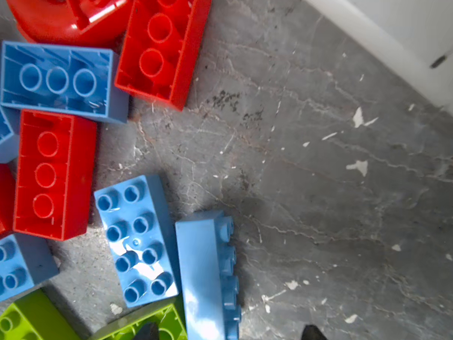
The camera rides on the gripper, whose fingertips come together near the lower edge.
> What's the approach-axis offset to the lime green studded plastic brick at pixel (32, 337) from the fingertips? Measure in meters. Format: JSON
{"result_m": 0.04}
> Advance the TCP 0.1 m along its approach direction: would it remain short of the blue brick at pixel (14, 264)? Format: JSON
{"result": false}
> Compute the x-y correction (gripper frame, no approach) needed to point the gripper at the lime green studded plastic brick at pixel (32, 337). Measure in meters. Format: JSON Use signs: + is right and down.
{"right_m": -0.12, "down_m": 0.05}
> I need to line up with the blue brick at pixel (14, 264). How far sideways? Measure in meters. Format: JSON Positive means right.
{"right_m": -0.13}
